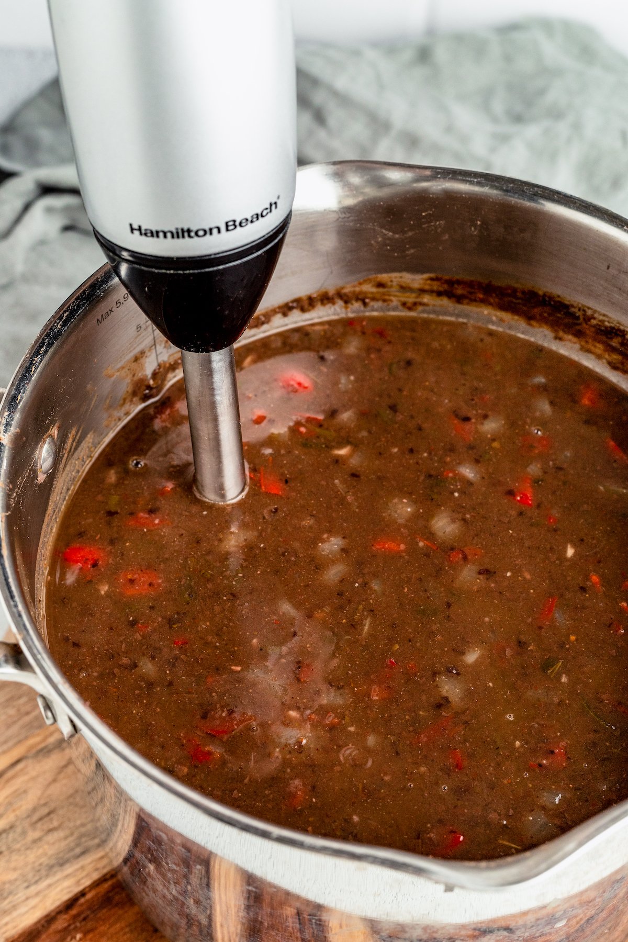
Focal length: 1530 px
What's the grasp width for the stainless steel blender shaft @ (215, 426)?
Approx. 0.6 inches
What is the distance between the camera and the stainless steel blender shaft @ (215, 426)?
Approx. 19.6 inches
